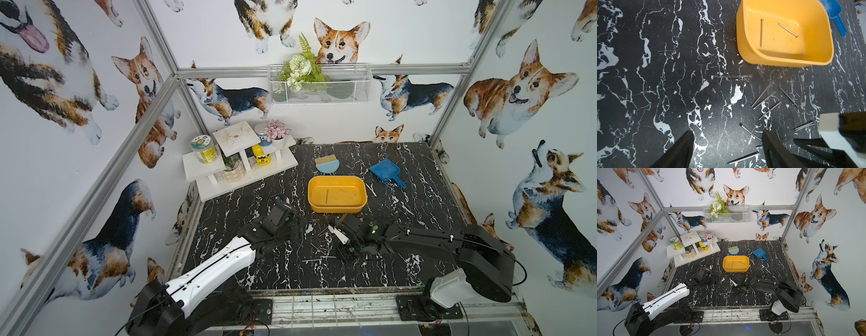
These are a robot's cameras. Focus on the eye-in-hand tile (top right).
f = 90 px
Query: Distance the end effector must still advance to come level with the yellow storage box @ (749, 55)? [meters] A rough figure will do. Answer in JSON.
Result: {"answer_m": 0.12}
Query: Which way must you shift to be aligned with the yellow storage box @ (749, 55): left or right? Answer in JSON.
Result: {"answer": "right"}
